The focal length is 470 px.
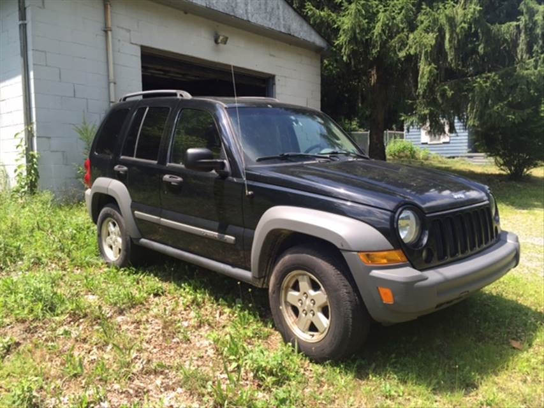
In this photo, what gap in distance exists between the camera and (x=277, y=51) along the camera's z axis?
1248cm

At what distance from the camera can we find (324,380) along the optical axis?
10.8 ft

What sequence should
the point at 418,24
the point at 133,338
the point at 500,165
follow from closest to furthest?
the point at 133,338, the point at 418,24, the point at 500,165

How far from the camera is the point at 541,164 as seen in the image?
639 inches

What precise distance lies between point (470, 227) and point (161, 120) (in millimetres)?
3139

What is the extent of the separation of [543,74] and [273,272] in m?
10.6

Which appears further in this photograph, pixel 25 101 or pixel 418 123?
pixel 418 123

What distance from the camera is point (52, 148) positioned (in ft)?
26.4

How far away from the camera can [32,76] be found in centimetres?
768

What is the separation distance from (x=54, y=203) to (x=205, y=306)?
4621 millimetres

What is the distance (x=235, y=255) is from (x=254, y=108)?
1453 millimetres

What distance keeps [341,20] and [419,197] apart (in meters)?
10.5

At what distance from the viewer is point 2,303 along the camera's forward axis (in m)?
4.30

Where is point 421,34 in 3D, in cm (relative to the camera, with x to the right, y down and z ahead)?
(380, -431, 1188)

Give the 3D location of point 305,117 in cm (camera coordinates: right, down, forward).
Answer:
(35, -91, 489)

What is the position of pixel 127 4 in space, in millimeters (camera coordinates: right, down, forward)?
(-2803, -3889, 9078)

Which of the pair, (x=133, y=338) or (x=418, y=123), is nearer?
(x=133, y=338)

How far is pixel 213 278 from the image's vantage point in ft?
16.8

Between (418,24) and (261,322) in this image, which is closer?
(261,322)

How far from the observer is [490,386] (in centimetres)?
326

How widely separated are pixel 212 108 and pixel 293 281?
1.83 meters

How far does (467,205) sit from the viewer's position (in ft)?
11.9

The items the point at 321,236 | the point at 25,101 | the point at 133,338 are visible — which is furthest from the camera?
the point at 25,101
